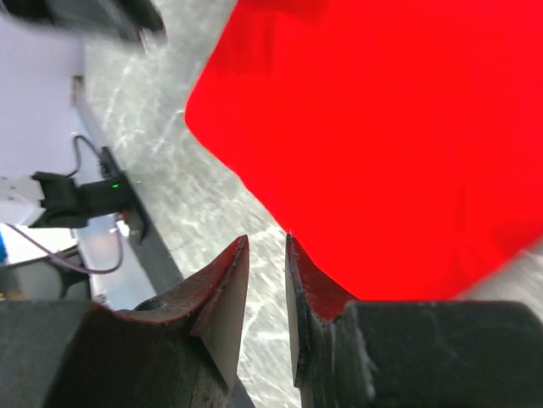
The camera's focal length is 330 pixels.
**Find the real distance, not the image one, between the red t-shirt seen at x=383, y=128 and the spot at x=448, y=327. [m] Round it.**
0.20 meters

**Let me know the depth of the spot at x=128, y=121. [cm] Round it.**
53 centimeters

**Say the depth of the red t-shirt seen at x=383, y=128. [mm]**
213 millimeters

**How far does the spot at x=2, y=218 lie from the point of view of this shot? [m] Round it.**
0.47 meters

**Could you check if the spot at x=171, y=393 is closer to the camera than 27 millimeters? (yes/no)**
no

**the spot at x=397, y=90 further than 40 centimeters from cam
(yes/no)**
no

